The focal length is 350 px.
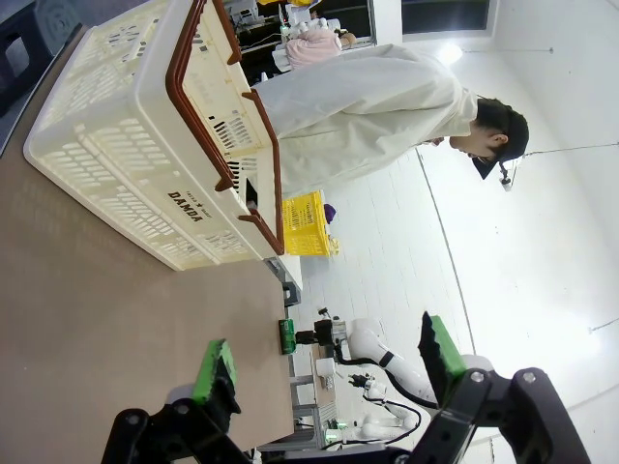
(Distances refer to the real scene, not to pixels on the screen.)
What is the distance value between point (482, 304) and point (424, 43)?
413.7cm

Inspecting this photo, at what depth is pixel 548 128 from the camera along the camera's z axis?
4064 millimetres

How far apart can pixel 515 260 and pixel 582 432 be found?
247.2 cm

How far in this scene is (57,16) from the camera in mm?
316

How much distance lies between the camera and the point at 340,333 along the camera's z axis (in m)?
1.189

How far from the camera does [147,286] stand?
0.512 metres

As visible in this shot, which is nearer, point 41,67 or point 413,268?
point 41,67

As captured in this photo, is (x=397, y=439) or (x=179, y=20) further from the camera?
(x=397, y=439)

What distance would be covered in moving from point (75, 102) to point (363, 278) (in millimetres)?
4061

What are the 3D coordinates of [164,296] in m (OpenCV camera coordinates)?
(-0.246, 0.100, 0.557)

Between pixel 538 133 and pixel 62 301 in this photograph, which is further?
pixel 538 133

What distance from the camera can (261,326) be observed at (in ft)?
3.410

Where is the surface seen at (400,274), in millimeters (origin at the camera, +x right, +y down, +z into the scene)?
(1094, 443, 4110)

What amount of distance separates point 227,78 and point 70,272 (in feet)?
1.235

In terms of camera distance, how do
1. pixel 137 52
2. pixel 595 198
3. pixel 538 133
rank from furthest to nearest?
pixel 538 133 > pixel 595 198 > pixel 137 52

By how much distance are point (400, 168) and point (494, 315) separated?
2.262m

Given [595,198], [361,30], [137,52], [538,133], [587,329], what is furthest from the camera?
[361,30]

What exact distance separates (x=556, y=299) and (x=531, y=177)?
5.431ft

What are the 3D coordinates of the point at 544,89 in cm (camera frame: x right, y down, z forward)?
(340.4, -215.0, 398.0)

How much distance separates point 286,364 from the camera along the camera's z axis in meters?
1.236

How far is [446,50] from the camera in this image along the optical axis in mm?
4832

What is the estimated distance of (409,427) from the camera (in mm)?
2363

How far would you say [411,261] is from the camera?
412.8 centimetres
